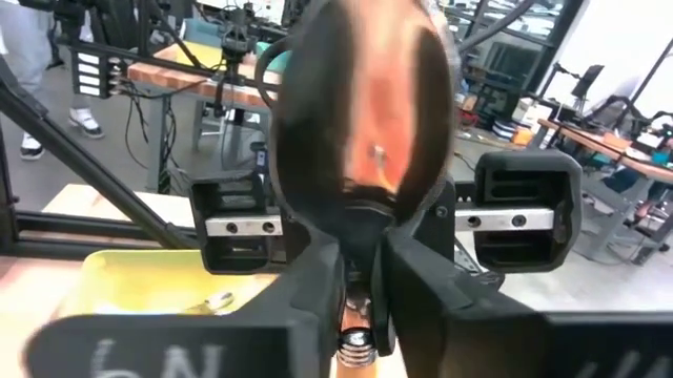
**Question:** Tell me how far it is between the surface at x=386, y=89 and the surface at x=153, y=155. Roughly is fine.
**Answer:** 1.6 m or so.

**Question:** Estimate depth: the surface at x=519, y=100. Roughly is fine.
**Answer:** Approximately 5.0 m.

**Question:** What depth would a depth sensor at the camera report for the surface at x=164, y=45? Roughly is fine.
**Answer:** It's 1.5 m away.

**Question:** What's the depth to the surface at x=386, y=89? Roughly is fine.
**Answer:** I'd estimate 0.1 m.

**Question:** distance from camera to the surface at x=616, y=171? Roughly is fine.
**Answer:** It's 3.0 m away.

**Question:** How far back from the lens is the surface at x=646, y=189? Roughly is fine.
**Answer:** 2.4 m, roughly.

